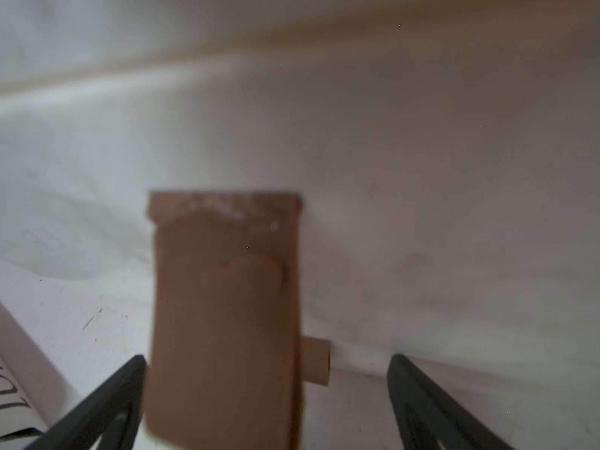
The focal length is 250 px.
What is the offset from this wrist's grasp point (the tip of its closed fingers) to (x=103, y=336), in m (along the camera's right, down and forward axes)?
(-0.131, 0.024, 0.071)

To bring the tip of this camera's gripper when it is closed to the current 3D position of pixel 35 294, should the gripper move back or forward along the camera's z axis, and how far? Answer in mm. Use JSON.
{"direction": "forward", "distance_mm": 98}

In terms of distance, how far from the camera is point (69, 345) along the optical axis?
0.540 ft

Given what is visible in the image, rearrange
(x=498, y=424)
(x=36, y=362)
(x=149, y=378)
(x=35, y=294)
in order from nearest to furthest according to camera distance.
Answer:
(x=149, y=378), (x=498, y=424), (x=36, y=362), (x=35, y=294)

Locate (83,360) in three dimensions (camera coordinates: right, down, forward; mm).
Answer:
(-151, 88, 158)

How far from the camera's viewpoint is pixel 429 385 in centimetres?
8.0

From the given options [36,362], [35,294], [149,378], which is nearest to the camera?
[149,378]

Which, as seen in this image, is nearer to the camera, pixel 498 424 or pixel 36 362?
pixel 498 424

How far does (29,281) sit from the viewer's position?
20.0 centimetres

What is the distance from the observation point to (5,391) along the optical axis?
135 millimetres

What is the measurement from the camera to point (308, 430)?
128 millimetres

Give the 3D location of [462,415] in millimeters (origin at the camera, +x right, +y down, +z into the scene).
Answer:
(41, 45, 70)

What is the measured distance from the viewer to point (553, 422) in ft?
0.406

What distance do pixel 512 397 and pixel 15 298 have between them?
35.2 cm

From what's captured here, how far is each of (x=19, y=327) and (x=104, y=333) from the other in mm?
84

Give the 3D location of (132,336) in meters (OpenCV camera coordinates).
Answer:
(-0.117, 0.073, 0.163)

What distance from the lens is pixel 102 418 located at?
0.207ft

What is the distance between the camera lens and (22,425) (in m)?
0.123

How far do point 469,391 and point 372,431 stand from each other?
0.162ft

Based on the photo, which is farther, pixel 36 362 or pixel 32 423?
pixel 36 362

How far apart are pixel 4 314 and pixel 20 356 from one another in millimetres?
52

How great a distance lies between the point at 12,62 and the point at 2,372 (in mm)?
225

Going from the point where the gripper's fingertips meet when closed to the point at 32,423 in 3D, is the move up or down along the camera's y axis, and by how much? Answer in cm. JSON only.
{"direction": "down", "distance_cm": 5.7}

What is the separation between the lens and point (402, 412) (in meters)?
0.091

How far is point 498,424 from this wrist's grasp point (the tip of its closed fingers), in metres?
0.108

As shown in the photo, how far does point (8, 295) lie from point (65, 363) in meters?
0.107

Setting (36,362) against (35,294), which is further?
(35,294)
